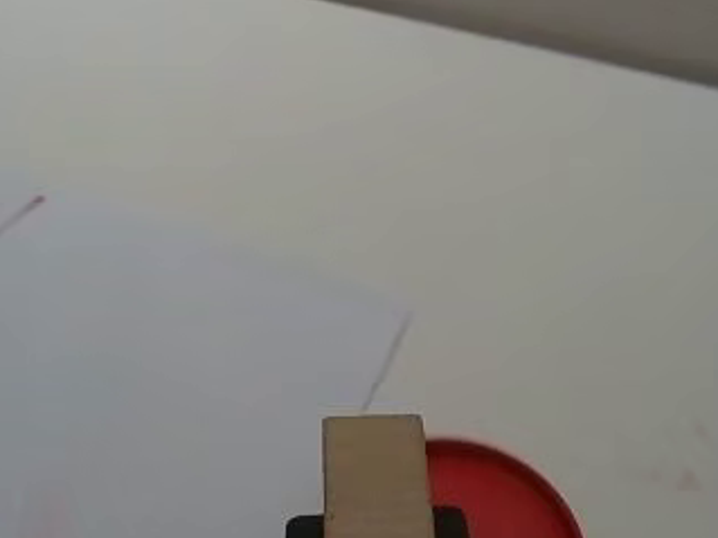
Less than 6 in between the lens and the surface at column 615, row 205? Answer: No.
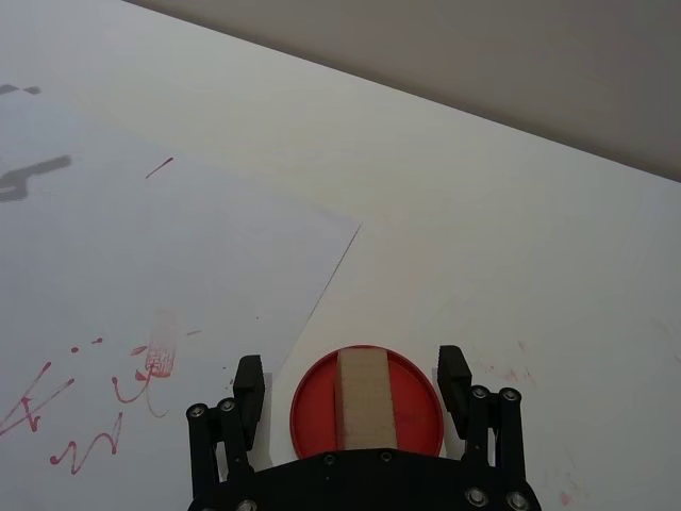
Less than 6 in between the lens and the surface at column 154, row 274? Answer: No.
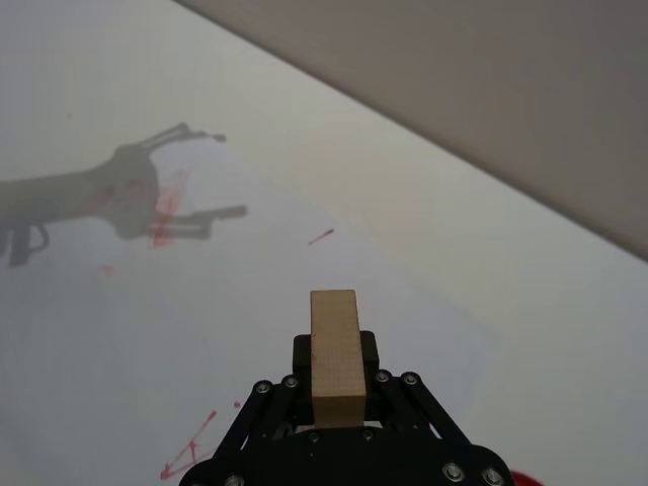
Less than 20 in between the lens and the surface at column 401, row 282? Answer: Yes.
